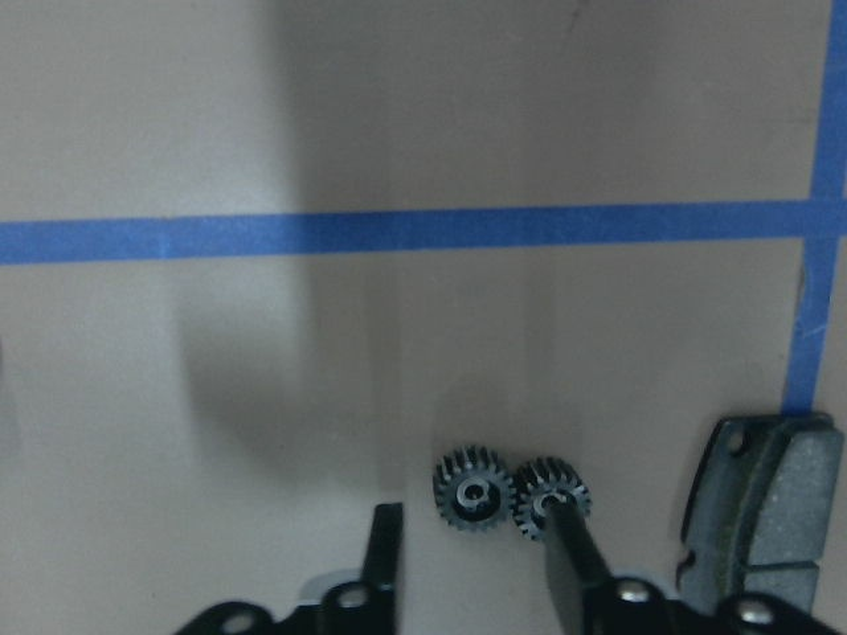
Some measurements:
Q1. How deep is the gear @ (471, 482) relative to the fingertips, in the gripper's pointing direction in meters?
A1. 0.023 m

